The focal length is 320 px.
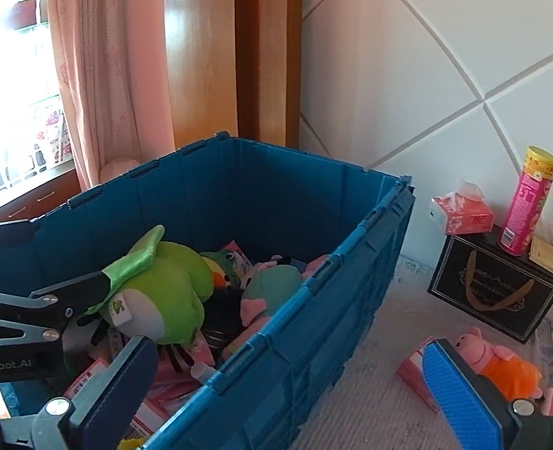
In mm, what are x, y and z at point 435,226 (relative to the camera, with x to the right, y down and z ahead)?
(389, 0, 718)

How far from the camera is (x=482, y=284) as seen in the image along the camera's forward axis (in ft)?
1.840

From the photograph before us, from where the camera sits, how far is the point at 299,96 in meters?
0.756

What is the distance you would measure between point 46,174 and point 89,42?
0.698 meters

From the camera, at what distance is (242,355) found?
0.213m

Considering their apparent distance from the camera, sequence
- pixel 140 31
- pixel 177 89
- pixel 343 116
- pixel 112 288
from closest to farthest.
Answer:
pixel 112 288
pixel 343 116
pixel 177 89
pixel 140 31

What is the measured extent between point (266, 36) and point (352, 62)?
21.4 centimetres

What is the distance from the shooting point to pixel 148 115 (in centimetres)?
135.9

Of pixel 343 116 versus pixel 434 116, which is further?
pixel 343 116

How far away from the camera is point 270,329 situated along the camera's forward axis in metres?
0.230

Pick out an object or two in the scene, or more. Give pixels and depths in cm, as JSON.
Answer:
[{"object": "black box", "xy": [496, 293], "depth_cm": 54.1}, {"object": "pink curtain", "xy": [106, 52], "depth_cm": 114.8}, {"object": "tissue pack", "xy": [462, 213], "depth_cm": 53.8}, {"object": "upright pink tube", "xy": [527, 208], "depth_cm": 44.9}]

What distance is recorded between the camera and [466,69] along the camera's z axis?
0.521m

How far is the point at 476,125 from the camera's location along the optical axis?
0.559 m

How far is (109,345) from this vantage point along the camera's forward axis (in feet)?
1.150

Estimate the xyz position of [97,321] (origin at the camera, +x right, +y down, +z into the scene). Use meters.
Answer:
(-0.224, 0.116, 0.341)

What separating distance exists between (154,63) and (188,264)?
1.119 m

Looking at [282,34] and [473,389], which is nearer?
[473,389]

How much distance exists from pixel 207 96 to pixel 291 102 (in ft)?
0.781
